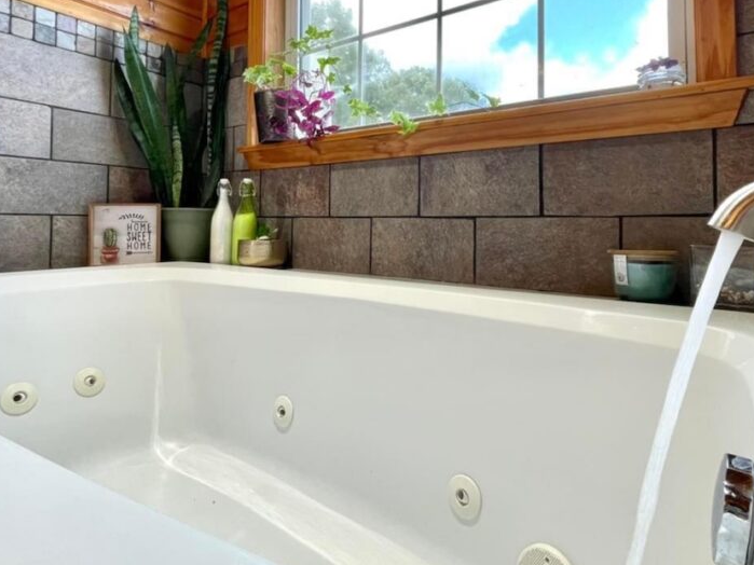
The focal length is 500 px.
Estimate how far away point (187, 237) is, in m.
1.676
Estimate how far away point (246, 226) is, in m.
1.586
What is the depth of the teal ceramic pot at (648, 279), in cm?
92.7
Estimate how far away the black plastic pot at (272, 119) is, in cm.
160.5
